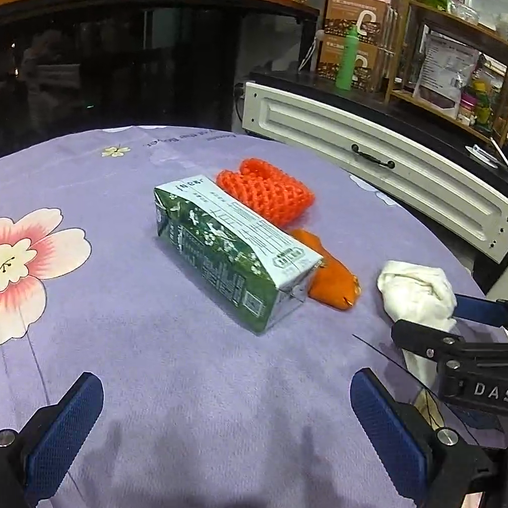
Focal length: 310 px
Prompt: Picture-wise, does getting the purple flowered cloth at (227, 473) to the green-and-white carton at (257, 266) require moving it down or up?
Response: up

Prompt: Would a 20 millimeters gap between the fingers be wide enough for the green-and-white carton at (257, 266)? True or false?
Response: false

